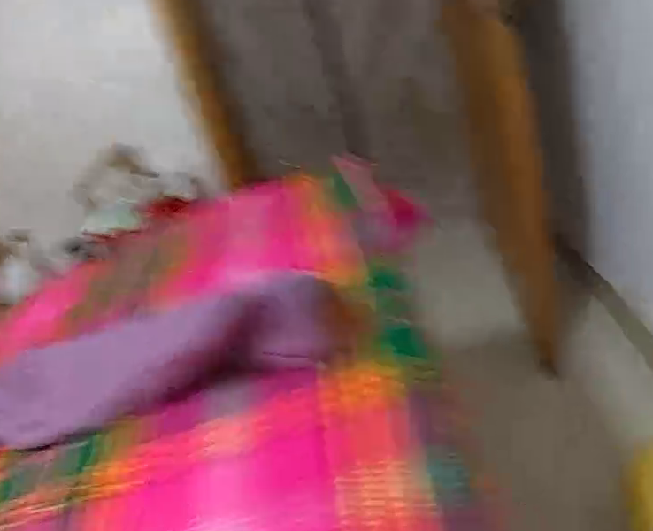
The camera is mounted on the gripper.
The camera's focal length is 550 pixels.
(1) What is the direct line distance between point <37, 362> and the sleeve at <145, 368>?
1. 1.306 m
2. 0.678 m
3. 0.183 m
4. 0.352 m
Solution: 3. 0.183 m
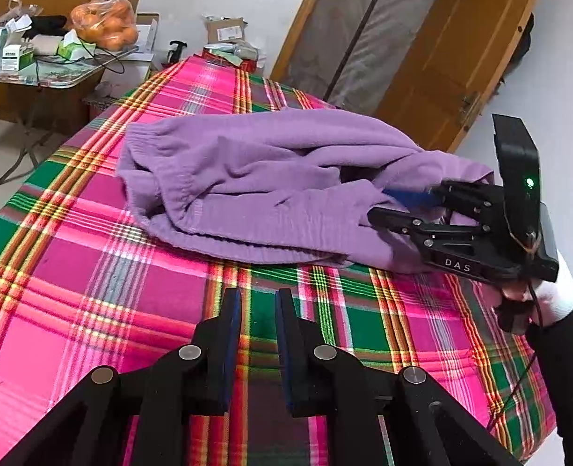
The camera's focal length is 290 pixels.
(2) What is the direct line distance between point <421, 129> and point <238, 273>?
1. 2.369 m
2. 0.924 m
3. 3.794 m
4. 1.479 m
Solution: 4. 1.479 m
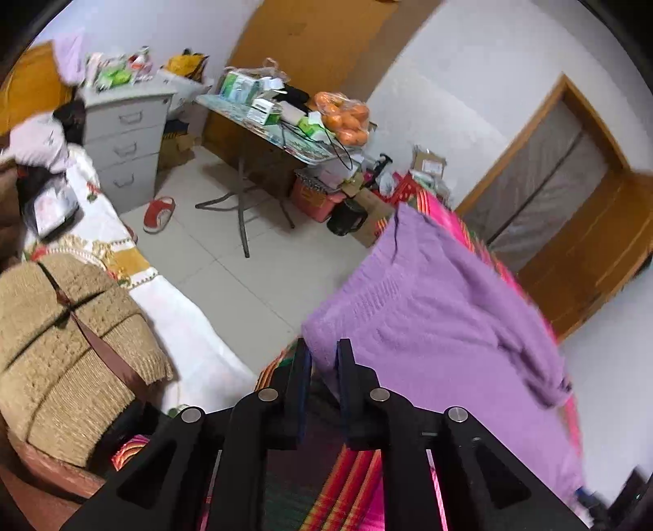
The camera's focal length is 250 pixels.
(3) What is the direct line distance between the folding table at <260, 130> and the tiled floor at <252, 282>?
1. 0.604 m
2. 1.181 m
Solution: 1. 0.604 m
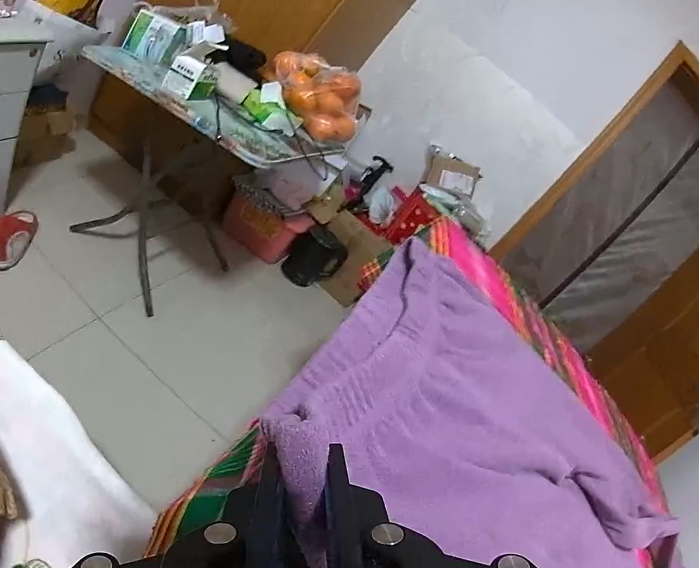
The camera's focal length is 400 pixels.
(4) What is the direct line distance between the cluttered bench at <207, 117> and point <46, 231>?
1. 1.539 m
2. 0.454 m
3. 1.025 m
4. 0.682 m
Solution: 4. 0.682 m
